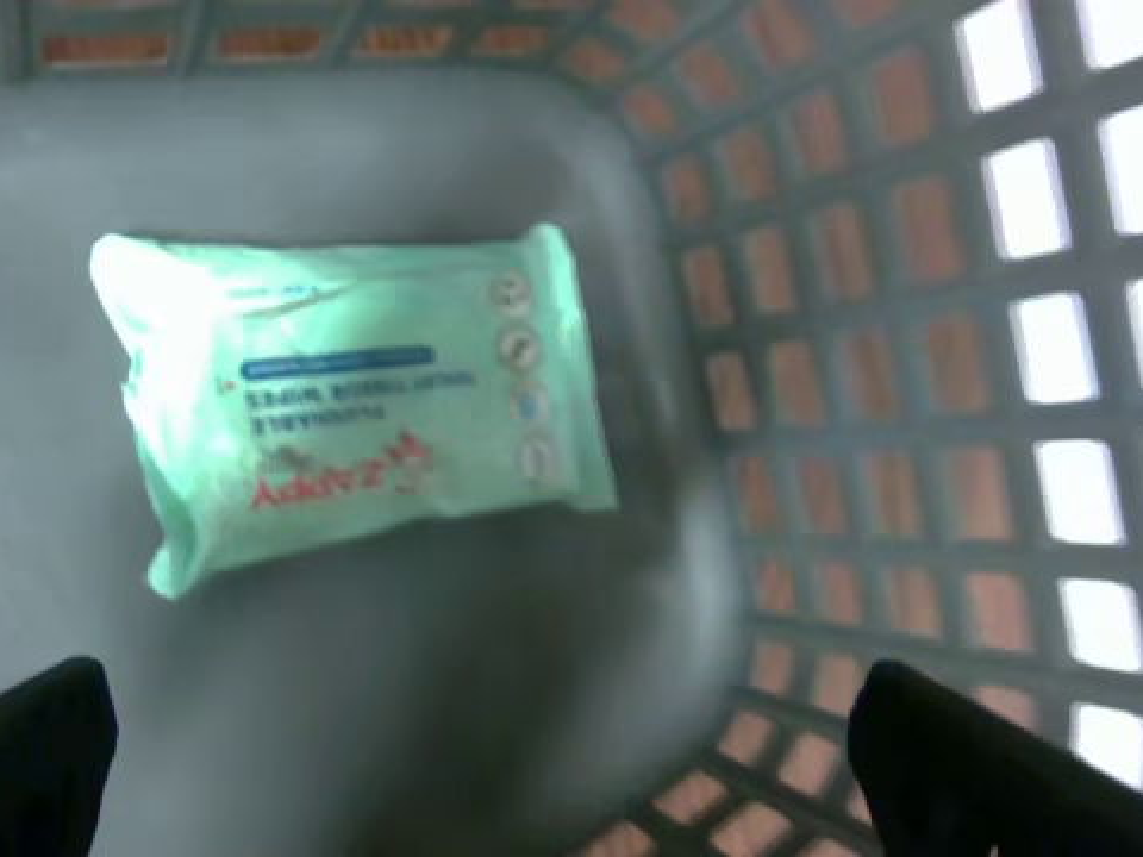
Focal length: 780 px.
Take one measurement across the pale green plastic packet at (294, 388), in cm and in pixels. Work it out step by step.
Physical size ~ 12.5 cm
Endpoints: (131, 419), (587, 334)
Size in the image = sqrt((587 - 131)**2 + (419 - 334)**2) = 464 px
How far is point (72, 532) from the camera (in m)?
0.176
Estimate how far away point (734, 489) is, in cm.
26.0
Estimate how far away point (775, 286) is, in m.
0.232
